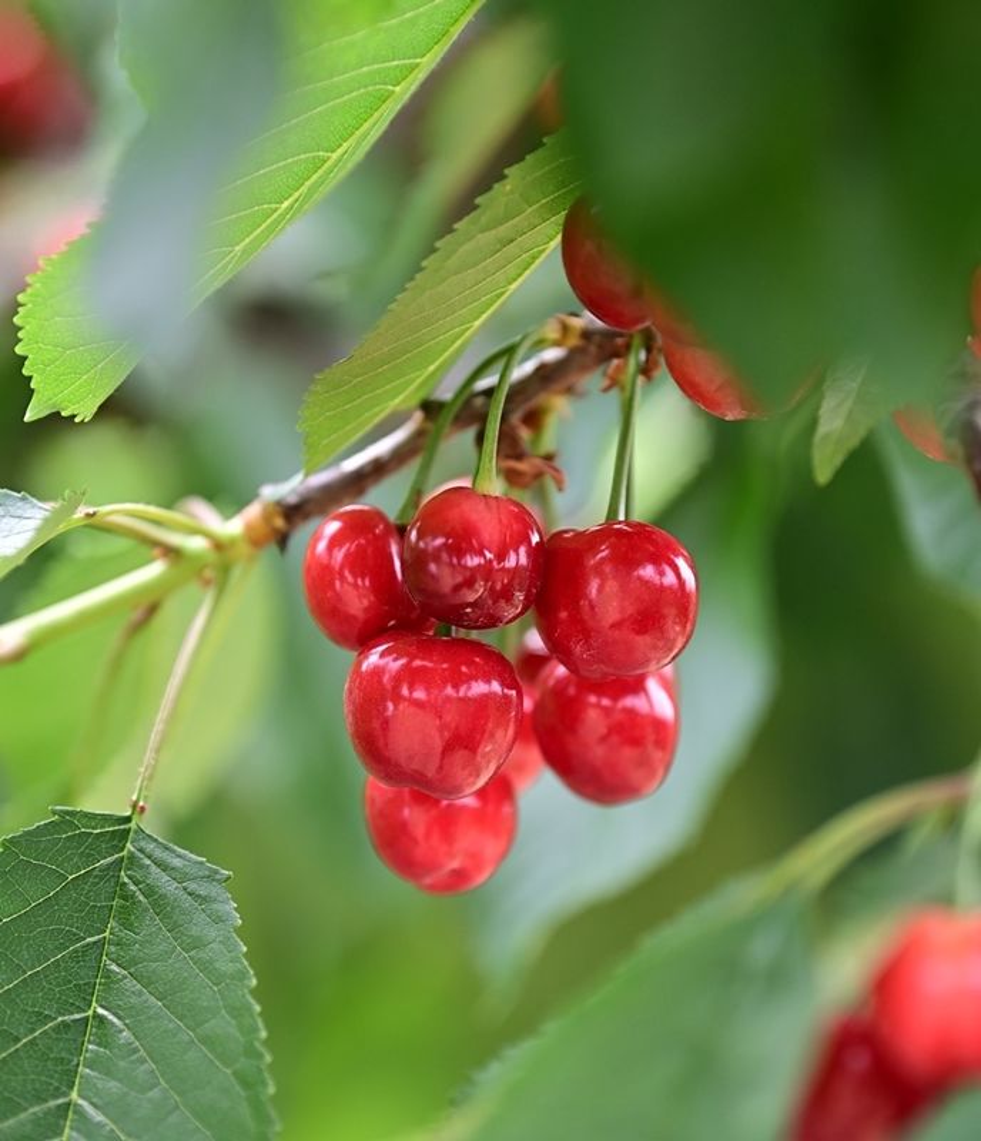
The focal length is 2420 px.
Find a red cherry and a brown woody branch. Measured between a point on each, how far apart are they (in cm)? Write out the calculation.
Red cherry: pixel (432, 712), depth ≈ 29.7 cm
Brown woody branch: pixel (417, 432), depth ≈ 33.5 cm
Difference across the image ≈ 3.7 cm
Depth difference = 33.5 - 29.7 = 3.8 cm
Straight-line distance = √(difference across the image² + depth difference²) = √(3.7² + 3.8²) = 5.3 cm
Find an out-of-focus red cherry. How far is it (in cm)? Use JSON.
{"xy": [442, 833], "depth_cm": 32.6}
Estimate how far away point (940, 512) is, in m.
0.41
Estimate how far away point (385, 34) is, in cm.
26.8
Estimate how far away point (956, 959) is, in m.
0.44
